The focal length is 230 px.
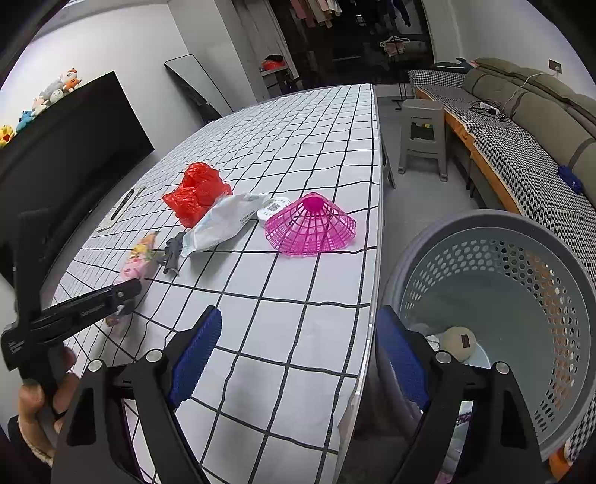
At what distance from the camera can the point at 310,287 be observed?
170mm

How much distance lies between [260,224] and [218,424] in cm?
18.8

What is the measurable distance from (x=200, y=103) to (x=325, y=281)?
8.303 feet

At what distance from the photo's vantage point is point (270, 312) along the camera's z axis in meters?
0.165

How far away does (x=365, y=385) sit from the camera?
0.119 meters

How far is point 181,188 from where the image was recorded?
236mm

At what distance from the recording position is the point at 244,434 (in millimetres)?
107

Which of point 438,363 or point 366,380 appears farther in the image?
point 366,380

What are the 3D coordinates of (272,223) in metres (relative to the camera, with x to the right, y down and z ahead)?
(-0.022, -0.026, 0.187)

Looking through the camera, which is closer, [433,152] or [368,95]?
[368,95]

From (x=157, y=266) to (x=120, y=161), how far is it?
1.529 m

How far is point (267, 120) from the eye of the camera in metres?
0.584

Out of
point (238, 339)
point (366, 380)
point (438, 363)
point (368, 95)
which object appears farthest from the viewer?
point (368, 95)

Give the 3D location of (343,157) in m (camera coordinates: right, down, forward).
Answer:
(0.060, -0.132, 0.289)

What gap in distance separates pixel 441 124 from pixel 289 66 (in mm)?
2801

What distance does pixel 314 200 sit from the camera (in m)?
0.198

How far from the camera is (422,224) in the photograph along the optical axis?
43.85 inches
